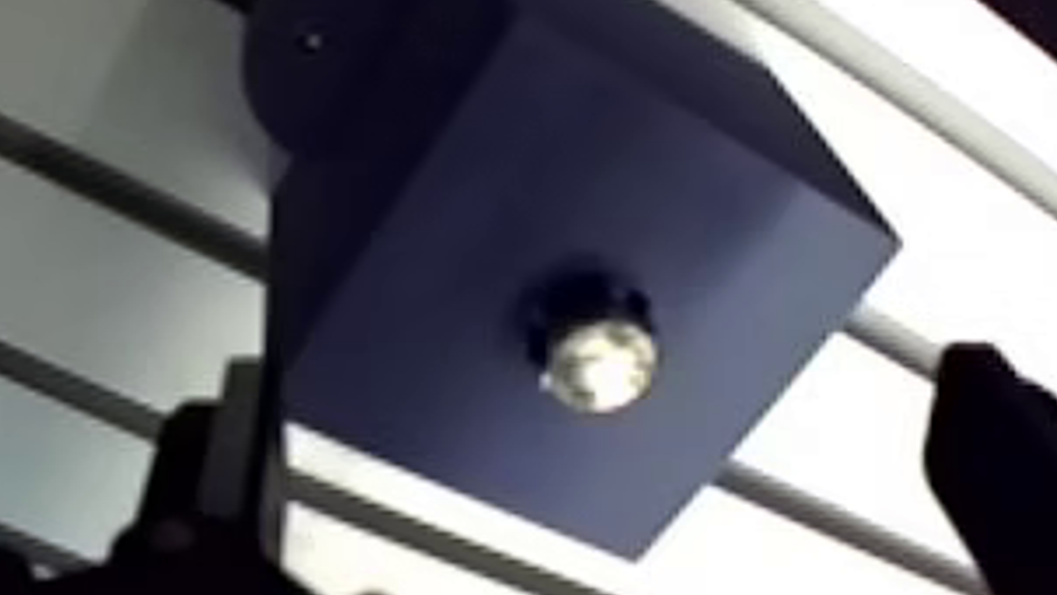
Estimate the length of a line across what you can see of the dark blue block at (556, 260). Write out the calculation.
True size ≈ 10.9 cm
Opposite edges: (249, 72), (774, 394)
Size in pixels = √((774 − 249)² + (394 − 72)²) = 616 px
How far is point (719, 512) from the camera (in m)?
0.319
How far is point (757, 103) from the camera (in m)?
0.222
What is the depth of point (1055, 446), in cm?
13.6
